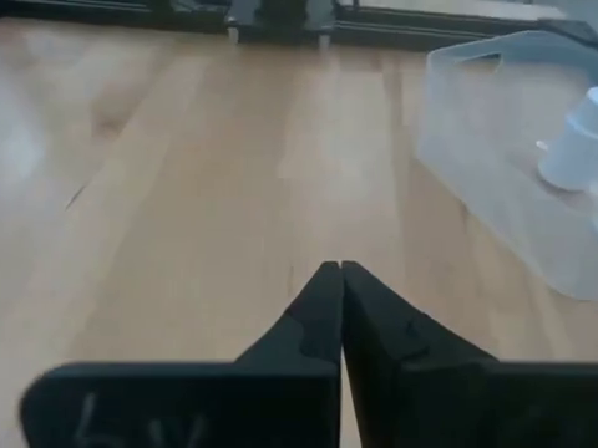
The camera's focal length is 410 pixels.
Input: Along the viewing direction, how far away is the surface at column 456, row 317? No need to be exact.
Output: 24cm
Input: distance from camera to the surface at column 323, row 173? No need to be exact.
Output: 33cm
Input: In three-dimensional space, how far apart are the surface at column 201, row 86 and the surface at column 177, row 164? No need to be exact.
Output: 13cm
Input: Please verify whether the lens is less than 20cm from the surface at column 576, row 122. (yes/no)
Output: no
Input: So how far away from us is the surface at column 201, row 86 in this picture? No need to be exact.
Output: 41cm
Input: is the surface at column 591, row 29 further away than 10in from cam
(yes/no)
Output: yes
